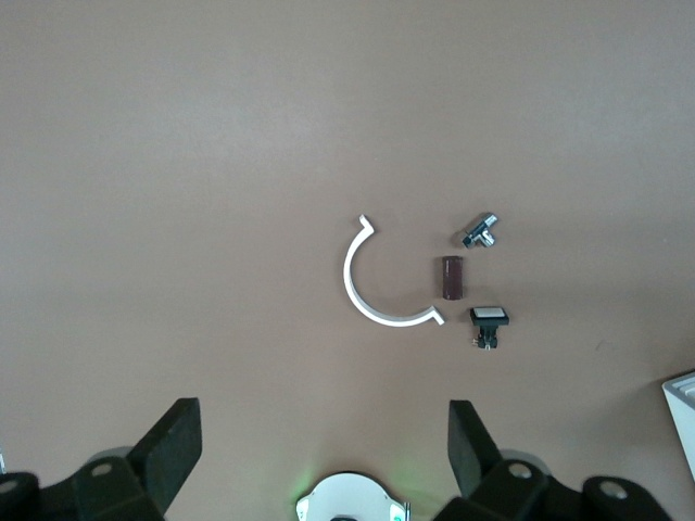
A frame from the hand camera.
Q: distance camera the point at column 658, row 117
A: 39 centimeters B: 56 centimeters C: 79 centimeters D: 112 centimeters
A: B
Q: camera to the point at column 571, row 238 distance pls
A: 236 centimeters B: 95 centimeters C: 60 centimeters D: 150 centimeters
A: C
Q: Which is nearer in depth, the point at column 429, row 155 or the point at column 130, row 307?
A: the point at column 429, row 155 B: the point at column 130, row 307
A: A
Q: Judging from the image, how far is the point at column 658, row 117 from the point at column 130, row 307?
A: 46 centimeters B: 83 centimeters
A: B
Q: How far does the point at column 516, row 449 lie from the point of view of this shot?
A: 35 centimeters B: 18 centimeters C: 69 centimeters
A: C
